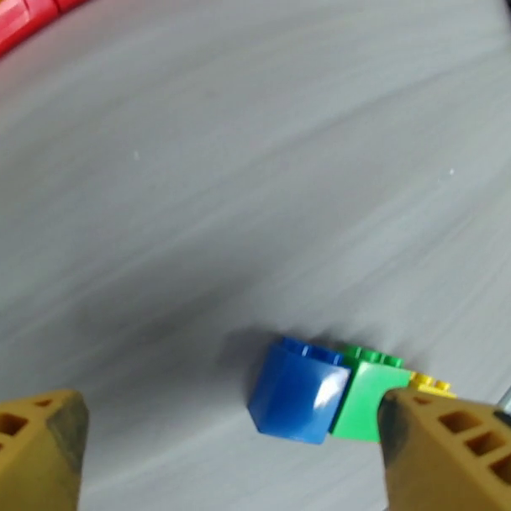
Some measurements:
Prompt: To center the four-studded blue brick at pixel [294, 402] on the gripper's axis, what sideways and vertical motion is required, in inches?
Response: Shift 1.1 in to the right and 1.5 in down.

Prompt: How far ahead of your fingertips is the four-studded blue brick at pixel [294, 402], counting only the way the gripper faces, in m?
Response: Close to 0.033 m.

